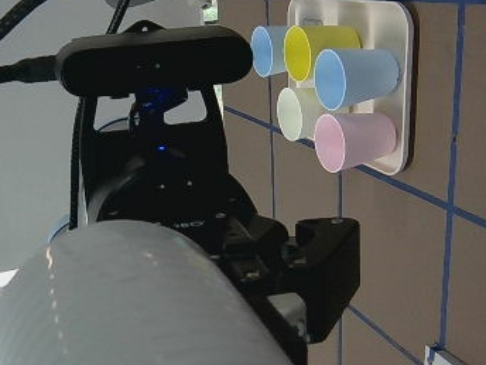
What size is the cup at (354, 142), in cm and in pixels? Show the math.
Physical span ≈ 10.1 cm
Edge pixels: (315, 142), (396, 142)
Span in pixels = 396 - 315 = 81 px
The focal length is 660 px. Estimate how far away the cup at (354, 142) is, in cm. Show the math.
Depth = focal length * physical span / span in pixels = 660 * 10.1 / 81 = 82.3 cm
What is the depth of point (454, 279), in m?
0.789
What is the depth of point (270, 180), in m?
1.247
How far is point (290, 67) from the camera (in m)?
0.929
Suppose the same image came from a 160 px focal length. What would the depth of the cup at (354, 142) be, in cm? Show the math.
Depth = focal length * physical span / span in pixels = 160 * 10.1 / 81 = 20.0 cm
